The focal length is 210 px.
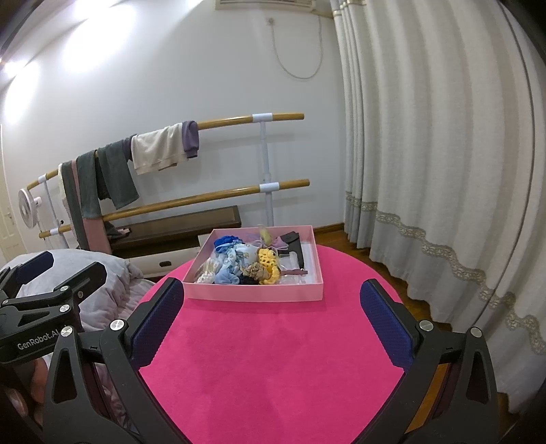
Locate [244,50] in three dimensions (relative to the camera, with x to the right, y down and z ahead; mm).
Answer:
(-197, -1287, 1203)

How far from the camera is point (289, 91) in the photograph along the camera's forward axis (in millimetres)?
1428

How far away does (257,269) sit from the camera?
0.43 meters

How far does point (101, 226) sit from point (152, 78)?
3.745 feet

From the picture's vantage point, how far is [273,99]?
4.695 ft

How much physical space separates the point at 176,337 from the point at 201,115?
1471mm

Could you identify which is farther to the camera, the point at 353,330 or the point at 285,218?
the point at 285,218

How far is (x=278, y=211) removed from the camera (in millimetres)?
1863

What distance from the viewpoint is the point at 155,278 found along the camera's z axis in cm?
143.6

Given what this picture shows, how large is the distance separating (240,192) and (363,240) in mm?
1062

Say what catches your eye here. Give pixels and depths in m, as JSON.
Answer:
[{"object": "blue scrunchie", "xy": [225, 241], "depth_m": 0.533}, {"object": "round pink table", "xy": [273, 359], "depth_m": 0.284}, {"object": "grey duvet", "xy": [109, 273], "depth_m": 0.543}, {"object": "shallow pink box", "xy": [253, 294], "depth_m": 0.393}]

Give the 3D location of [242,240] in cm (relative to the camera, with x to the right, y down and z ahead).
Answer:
(-7.5, 5.2, 56.0)

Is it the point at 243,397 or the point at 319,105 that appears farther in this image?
the point at 319,105

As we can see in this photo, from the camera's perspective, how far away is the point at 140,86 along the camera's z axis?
1.11 m

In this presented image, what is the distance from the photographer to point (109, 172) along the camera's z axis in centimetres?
108.5

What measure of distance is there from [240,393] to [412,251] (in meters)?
1.32

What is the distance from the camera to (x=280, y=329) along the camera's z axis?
1.111ft

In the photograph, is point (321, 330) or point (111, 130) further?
point (111, 130)
